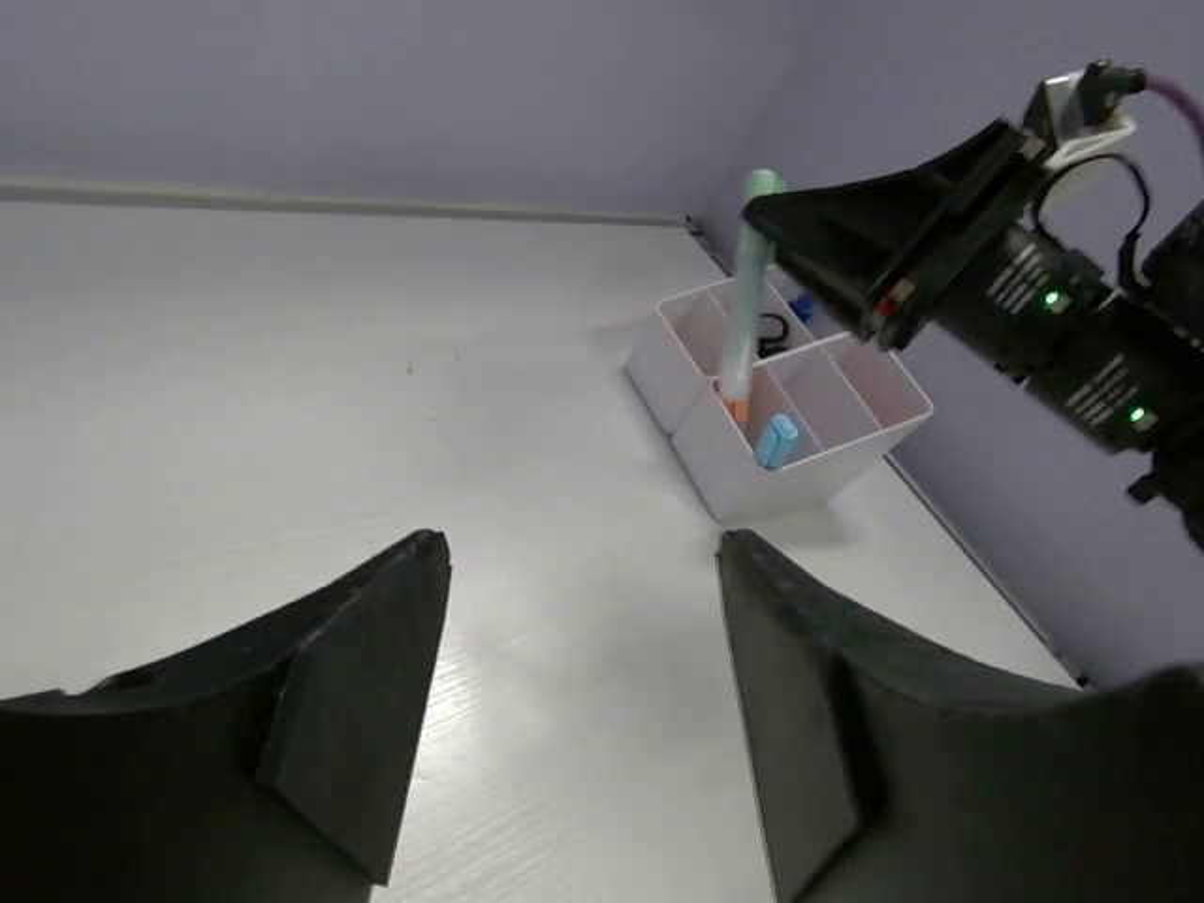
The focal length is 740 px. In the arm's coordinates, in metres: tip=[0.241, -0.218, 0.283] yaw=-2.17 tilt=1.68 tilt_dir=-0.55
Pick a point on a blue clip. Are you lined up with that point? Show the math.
Blue clip: at (779, 437)
Where the gripper would land if lowered vertically: below the picture
Error right in the picture: about 0.211 m
Error up in the picture: about 0.291 m
Picture right, in the arm's axes = (cos(yaw), sin(yaw)) = (cos(-2.17), sin(-2.17)) = (-0.564, -0.826)
Picture up, in the arm's axes = (-sin(yaw), cos(yaw)) = (0.826, -0.564)
Move = error right * picture right + error up * picture up = 0.211 * (-0.564, -0.826) + 0.291 * (0.826, -0.564) = (0.121, -0.338) m
New position = tip + move = (0.241, -0.218) + (0.121, -0.338) = (0.362, -0.556) m
Distance to move = sqrt(0.121^2 + (-0.338)^2) = 0.359 m
Lined up (within 0.02 m)? 0.359 >= 0.02, so no
